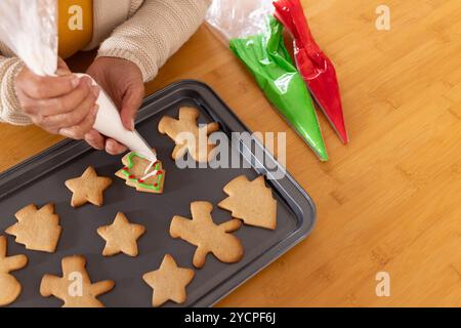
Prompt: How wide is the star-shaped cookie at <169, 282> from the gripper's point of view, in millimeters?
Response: 53

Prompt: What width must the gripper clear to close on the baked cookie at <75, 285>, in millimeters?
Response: 78

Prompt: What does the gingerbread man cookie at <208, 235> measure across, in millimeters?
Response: 73

